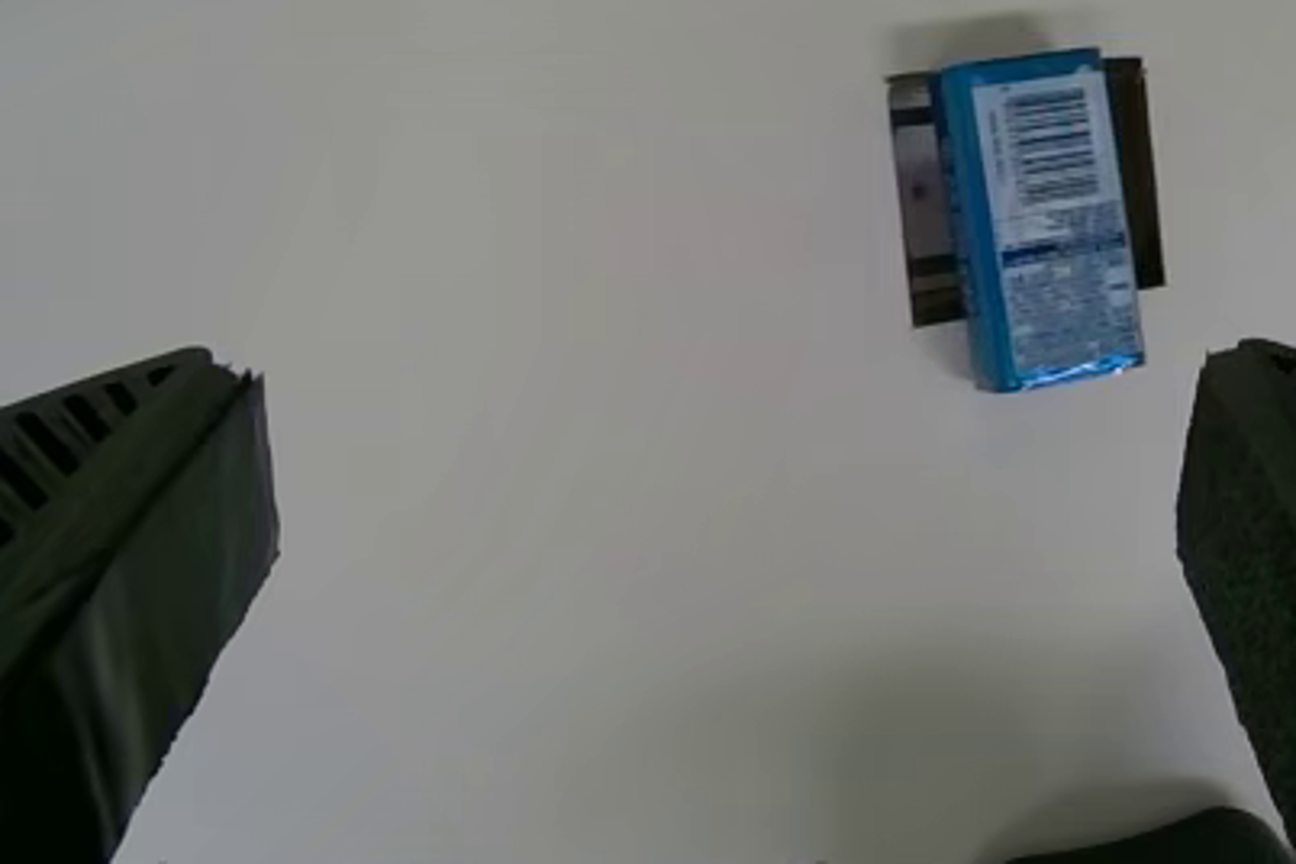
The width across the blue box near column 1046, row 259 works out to 4.1 centimetres.
